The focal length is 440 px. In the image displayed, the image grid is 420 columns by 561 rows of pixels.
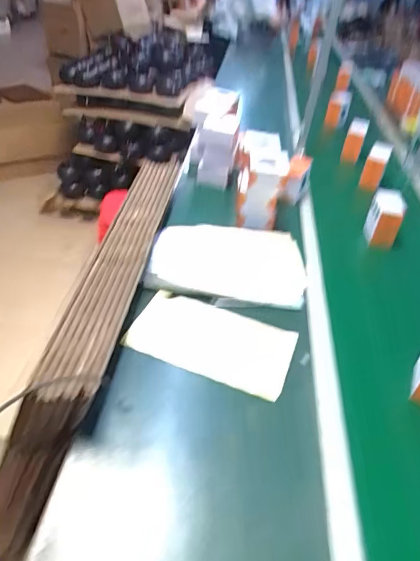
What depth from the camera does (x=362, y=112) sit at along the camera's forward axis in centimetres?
189.6

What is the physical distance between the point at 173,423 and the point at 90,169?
5.491 feet

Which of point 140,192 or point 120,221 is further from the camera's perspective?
point 140,192

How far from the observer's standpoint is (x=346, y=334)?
108.2 cm

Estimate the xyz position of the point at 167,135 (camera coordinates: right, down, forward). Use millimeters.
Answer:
(-205, -694, 2097)

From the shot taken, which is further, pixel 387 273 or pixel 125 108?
pixel 125 108

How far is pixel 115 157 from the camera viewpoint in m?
2.069

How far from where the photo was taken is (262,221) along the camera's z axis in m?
1.131

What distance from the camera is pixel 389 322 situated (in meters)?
1.030

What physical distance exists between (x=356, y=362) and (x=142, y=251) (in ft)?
1.797

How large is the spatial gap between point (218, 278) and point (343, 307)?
332 mm

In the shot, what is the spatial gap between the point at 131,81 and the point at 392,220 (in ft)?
4.354

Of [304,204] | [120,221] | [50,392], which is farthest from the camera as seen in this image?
[304,204]

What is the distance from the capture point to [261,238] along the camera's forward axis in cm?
109.8

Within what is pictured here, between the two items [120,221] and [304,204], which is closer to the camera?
[120,221]

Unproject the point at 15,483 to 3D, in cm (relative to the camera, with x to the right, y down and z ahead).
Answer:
(-31.5, 32.9, 71.0)

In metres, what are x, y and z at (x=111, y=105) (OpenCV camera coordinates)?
(-0.430, -0.766, 1.919)

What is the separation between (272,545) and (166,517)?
163 mm

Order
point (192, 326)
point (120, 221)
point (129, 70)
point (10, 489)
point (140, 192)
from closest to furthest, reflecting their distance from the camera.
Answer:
point (10, 489), point (192, 326), point (120, 221), point (140, 192), point (129, 70)

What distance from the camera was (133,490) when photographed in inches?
26.90

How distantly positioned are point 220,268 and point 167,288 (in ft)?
0.741

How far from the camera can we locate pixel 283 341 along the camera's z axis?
869mm

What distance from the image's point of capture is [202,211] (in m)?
1.447
